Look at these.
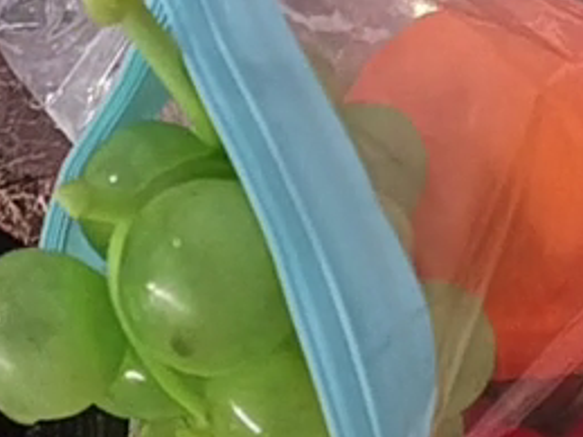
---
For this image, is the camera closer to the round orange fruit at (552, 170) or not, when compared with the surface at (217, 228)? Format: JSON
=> {"estimate": false}
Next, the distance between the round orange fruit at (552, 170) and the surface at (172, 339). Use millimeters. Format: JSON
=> {"estimate_mm": 64}
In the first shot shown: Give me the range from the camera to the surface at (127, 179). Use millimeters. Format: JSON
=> {"estimate_mm": 101}
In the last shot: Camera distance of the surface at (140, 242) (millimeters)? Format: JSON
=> {"estimate_mm": 93}
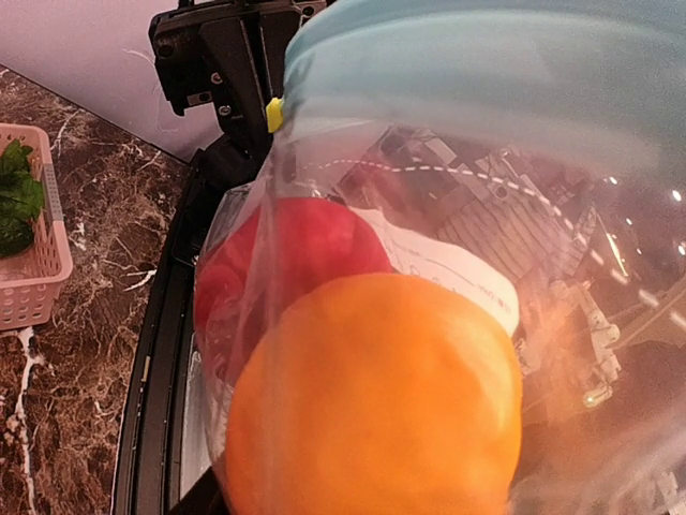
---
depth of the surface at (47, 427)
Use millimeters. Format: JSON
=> {"estimate_mm": 217}
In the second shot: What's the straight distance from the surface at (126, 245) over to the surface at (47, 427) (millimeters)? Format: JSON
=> {"estimate_mm": 244}
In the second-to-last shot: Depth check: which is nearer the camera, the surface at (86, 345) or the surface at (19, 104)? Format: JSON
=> {"estimate": "surface at (86, 345)"}
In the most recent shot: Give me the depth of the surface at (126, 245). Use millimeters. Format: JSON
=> {"estimate_mm": 404}
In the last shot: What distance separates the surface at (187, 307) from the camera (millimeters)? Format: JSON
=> {"estimate_mm": 414}
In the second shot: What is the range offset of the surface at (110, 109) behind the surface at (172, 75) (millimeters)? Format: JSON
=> {"estimate_mm": 400}
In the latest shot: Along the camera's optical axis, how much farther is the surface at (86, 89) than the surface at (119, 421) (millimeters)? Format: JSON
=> {"estimate_mm": 249}
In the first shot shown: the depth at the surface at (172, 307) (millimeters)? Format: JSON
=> {"estimate_mm": 90}
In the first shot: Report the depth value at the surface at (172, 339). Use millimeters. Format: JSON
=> {"estimate_mm": 92}
